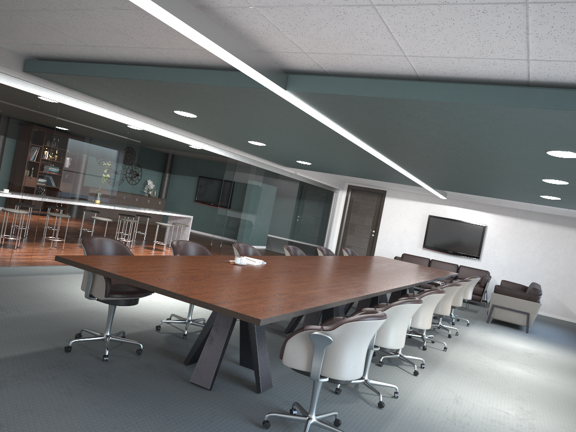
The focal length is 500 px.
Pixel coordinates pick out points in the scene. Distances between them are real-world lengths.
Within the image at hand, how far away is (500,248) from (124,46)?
9.86 m

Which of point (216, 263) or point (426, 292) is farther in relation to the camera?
point (426, 292)

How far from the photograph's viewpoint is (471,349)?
19.4ft

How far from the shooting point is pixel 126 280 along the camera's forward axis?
8.53 ft

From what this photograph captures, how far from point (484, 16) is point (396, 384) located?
2.88 meters

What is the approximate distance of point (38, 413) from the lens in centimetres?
245

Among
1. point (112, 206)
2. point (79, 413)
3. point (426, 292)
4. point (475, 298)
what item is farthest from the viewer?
point (475, 298)

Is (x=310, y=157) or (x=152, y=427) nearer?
(x=152, y=427)

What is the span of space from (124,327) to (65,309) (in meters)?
0.61

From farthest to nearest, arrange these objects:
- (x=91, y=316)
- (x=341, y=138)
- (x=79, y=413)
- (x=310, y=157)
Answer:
(x=310, y=157), (x=341, y=138), (x=91, y=316), (x=79, y=413)

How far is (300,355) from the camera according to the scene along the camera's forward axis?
8.55 ft

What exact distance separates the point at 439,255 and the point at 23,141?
9.42 metres

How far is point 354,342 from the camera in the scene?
8.40ft

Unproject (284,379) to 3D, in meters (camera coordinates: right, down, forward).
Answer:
(-0.03, 1.18, 3.60)

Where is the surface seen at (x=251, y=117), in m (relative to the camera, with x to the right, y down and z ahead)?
(-0.36, -0.97, 4.91)

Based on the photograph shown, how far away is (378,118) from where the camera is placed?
12.6ft

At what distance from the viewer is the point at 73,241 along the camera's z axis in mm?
5806

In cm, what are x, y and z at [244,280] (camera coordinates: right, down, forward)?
(-28, 42, 323)

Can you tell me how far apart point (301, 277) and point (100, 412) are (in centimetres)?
184

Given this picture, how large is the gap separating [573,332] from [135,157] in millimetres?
8139

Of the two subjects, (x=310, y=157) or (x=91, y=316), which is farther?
(x=310, y=157)

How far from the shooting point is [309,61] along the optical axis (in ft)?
10.7

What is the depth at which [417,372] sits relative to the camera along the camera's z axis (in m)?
4.33
